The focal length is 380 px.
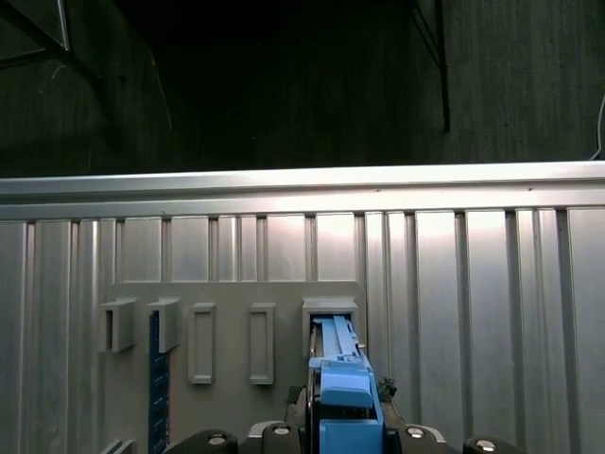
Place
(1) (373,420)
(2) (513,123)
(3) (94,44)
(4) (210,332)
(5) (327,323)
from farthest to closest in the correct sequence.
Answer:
1. (3) (94,44)
2. (2) (513,123)
3. (4) (210,332)
4. (5) (327,323)
5. (1) (373,420)

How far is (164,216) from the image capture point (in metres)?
0.305

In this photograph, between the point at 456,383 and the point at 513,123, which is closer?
the point at 456,383

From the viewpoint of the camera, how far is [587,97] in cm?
108.9

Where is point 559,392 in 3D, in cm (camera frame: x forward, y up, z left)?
(29.0, -12.7, -20.1)

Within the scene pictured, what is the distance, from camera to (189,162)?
1.130m

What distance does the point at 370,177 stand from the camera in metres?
0.300

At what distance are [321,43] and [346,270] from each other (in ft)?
3.356

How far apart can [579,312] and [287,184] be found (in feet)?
0.827

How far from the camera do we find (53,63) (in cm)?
116.2

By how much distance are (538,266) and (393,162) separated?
0.842m

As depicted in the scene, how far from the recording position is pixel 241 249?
30.2 cm

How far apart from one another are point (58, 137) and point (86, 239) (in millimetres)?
1065

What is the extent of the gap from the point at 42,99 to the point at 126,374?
3.983 feet

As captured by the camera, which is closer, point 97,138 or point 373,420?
point 373,420

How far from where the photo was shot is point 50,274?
30.7cm

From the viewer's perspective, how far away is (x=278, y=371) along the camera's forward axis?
287 mm

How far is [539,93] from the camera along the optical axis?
1093 millimetres

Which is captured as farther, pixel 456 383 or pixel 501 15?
pixel 501 15

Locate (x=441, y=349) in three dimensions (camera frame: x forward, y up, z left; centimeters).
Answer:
(29.4, -9.3, -11.0)

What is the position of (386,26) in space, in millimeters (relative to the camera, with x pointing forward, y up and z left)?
(1121, 619, -253)

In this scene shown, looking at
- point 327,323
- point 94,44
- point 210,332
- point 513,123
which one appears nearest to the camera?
point 327,323

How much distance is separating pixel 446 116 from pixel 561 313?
3.046 ft
